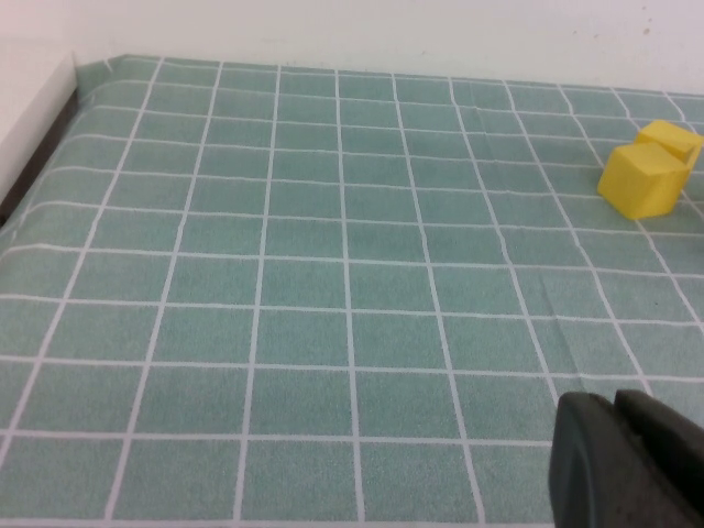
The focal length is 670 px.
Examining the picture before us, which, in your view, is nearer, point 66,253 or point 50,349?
point 50,349

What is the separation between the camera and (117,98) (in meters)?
0.501

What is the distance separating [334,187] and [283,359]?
0.505ft

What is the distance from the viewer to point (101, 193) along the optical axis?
1.342 feet

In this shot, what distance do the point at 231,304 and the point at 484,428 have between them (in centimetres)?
14.1

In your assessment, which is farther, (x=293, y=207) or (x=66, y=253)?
(x=293, y=207)

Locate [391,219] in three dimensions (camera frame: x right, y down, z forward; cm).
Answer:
(2.3, -3.2, 41.7)

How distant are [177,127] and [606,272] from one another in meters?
0.304

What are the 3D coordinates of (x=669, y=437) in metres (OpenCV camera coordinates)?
(0.045, 0.024, 0.096)

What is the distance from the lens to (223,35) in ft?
1.833

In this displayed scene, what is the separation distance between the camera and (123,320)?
13.01 inches

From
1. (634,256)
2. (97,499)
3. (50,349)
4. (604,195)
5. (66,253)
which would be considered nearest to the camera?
(97,499)

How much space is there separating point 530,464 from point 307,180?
0.235 m

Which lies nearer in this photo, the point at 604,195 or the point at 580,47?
the point at 604,195

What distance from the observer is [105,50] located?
563 millimetres

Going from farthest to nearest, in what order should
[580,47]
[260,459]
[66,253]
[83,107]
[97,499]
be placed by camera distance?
[580,47] → [83,107] → [66,253] → [260,459] → [97,499]

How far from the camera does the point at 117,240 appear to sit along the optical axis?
37.7 cm

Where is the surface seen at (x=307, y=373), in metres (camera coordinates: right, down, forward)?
(-0.022, 0.048, 0.315)

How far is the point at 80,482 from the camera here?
10.33 inches

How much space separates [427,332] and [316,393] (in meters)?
0.070

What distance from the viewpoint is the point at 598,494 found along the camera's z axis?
82 millimetres

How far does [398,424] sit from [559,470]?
189mm

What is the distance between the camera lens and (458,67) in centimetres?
58.5
